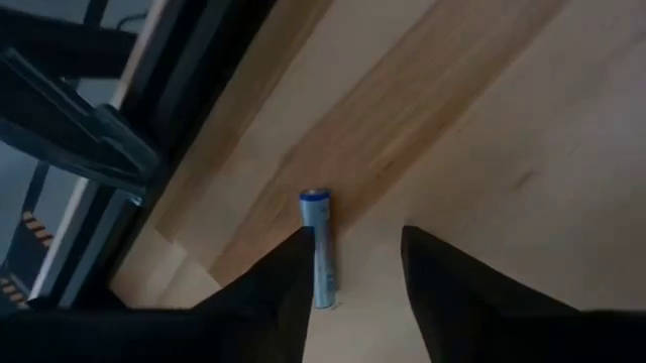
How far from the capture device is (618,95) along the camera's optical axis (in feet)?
0.262

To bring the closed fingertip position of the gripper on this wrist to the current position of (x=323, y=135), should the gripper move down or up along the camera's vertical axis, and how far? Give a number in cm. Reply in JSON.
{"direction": "up", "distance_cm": 3.5}

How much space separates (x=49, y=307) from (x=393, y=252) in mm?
167

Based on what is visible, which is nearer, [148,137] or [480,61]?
[480,61]

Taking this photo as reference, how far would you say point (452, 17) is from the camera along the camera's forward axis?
0.286 ft

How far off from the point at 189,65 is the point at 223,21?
0.017m

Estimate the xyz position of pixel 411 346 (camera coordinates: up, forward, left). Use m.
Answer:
(-0.059, 0.118, -0.031)

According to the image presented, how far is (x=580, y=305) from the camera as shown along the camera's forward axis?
0.095 metres

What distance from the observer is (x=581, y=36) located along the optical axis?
0.259 ft

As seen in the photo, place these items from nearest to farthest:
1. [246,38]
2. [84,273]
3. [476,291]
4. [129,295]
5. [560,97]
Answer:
[476,291]
[560,97]
[246,38]
[84,273]
[129,295]

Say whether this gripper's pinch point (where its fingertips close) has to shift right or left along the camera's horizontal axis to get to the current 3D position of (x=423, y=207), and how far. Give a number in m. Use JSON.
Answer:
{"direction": "right", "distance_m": 0.021}

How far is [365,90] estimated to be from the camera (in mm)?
100

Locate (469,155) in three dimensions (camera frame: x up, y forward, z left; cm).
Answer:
(0.8, 9.5, -4.2)

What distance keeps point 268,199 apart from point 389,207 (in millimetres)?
44

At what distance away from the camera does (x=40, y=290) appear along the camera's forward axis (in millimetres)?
154

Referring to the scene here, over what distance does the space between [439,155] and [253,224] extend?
2.85 inches

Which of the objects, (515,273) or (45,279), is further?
(45,279)

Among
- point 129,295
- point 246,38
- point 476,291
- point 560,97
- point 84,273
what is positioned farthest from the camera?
point 129,295

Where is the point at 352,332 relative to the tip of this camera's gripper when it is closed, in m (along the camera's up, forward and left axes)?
(-0.037, 0.015, 0.000)

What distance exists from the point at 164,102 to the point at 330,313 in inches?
3.78

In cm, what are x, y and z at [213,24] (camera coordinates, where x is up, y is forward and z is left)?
(4.7, 9.5, 3.3)

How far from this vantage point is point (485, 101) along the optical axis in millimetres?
90

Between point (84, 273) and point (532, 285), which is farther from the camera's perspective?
point (84, 273)

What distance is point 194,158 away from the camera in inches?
5.04

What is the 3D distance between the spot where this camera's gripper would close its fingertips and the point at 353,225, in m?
0.006

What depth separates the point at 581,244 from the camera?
9.1 centimetres

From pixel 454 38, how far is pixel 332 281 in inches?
3.46
